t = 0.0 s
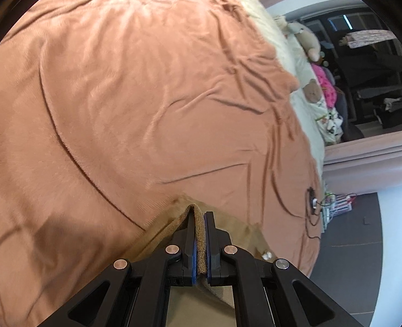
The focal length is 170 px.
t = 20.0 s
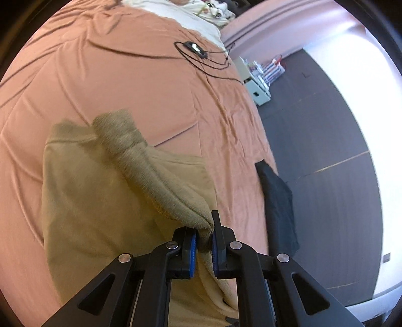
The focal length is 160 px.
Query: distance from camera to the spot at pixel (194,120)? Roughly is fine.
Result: 0.34 metres
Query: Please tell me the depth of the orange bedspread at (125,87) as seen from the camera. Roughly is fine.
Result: 0.23 metres
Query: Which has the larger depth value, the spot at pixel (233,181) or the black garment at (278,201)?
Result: The black garment at (278,201)
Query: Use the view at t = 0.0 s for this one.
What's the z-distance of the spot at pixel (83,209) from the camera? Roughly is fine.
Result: 0.11 metres
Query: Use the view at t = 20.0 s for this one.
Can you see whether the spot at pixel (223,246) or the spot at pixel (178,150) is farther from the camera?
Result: The spot at pixel (178,150)
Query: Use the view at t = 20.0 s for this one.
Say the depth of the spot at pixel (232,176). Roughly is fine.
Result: 0.37 metres
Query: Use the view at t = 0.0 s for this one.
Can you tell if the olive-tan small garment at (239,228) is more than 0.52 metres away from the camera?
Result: No
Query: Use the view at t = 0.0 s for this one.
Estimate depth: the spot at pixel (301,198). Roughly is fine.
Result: 0.47 metres
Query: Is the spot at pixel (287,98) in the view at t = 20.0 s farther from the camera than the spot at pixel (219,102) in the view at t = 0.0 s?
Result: Yes
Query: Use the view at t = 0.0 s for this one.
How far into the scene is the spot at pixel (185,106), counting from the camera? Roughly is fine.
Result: 0.21 metres
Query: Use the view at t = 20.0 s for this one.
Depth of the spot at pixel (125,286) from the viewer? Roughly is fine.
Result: 0.05 metres
